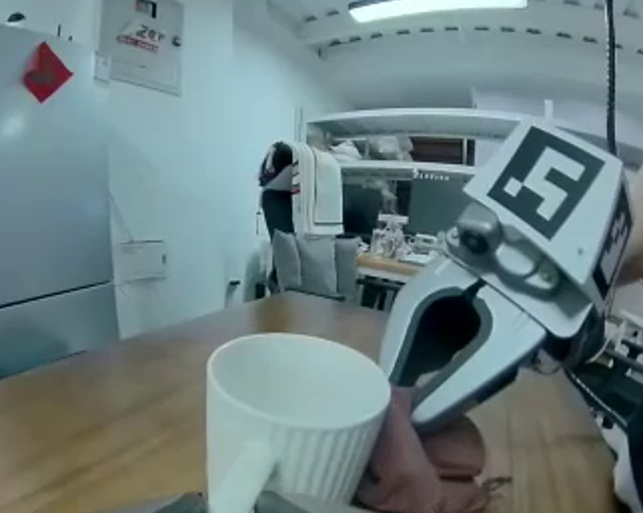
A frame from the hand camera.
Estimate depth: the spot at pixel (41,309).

0.67 m.

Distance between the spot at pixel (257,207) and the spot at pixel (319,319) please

1.87 m.

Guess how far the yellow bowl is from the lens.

Yellow bowl not visible.

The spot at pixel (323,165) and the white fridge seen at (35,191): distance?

1.17 m.

